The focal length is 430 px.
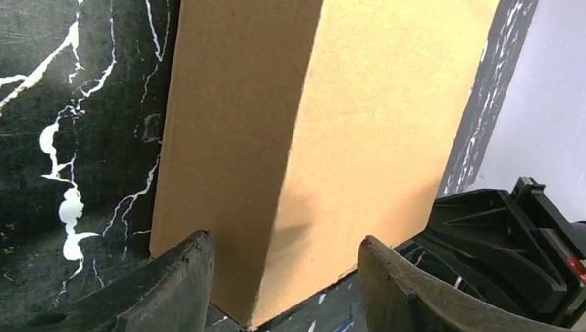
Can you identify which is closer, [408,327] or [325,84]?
[408,327]

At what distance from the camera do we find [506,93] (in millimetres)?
684

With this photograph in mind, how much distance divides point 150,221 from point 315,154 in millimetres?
79

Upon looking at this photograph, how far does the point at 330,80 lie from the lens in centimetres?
13.7

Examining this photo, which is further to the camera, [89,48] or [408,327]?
[89,48]

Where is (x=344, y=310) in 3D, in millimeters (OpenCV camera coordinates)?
(51, 144, 414)

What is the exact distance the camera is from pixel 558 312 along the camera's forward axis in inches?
9.94

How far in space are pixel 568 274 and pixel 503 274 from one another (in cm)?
3.8

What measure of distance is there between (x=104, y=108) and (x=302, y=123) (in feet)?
0.222

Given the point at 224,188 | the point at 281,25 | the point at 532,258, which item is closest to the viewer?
the point at 281,25

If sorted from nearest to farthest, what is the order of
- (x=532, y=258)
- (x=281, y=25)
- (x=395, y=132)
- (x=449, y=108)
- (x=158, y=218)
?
(x=281, y=25), (x=158, y=218), (x=395, y=132), (x=449, y=108), (x=532, y=258)

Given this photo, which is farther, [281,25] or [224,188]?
[224,188]

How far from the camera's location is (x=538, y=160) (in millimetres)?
691

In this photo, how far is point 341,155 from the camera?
15.9 centimetres

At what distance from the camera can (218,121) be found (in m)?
0.147

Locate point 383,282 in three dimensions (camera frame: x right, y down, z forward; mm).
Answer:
(23, 30, 108)

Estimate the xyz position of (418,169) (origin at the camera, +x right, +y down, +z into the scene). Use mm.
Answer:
(70, 2, 236)

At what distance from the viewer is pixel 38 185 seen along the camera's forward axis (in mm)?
134

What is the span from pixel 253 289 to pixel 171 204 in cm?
4.8

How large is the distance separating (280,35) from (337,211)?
7.5 cm

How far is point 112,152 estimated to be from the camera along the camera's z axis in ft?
0.497

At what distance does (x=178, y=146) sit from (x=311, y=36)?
0.067m

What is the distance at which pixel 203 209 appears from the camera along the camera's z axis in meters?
0.157
